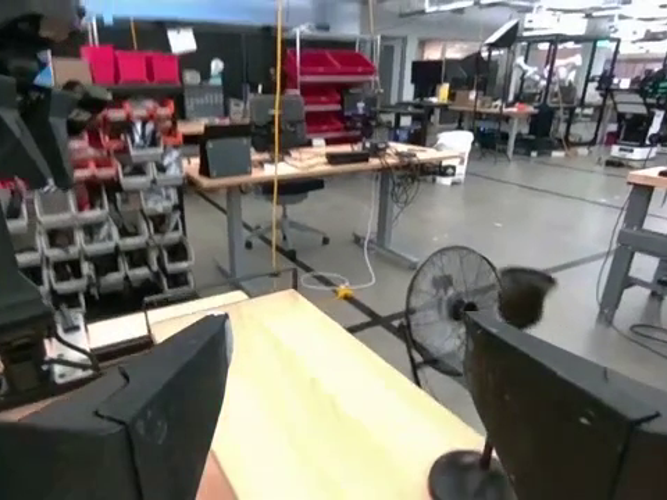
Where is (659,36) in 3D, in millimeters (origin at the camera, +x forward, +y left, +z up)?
(5549, -3819, 2510)

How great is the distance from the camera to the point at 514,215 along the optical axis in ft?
14.181

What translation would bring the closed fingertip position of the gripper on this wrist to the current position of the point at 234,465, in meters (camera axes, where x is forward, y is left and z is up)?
(0.227, 0.078, -0.147)

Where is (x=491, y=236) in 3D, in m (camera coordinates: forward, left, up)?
(3.788, -1.287, 0.108)

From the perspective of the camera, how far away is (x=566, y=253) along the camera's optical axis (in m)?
3.514

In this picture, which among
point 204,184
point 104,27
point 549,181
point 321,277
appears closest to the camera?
point 204,184

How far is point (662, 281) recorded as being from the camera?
2556 millimetres

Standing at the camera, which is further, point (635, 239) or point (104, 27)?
point (104, 27)

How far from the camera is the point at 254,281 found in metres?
2.849

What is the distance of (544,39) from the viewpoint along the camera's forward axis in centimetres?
559.7

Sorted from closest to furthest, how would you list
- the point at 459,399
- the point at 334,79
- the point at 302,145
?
the point at 459,399
the point at 302,145
the point at 334,79

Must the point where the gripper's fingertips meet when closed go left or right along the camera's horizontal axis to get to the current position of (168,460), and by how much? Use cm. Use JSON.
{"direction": "left", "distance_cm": 2.8}

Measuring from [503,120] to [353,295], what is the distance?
4.563m

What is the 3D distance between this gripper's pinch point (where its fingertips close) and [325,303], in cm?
256.5

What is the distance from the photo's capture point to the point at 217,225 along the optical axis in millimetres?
3877

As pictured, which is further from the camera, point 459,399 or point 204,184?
point 204,184

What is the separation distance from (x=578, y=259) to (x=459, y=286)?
73.82 inches

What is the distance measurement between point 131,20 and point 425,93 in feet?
11.346

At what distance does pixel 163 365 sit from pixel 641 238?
2684mm

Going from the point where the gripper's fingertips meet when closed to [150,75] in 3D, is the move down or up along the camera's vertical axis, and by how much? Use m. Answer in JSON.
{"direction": "up", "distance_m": 0.828}

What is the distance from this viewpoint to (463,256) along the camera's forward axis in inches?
77.39

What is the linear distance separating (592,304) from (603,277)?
49.2 cm

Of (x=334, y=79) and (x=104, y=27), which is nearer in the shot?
(x=104, y=27)

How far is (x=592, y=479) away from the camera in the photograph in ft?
0.219

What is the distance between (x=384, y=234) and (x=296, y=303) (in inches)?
111.36

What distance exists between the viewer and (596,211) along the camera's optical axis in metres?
4.519

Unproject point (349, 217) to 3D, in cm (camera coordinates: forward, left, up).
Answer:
(417.9, -13.9, 30.1)
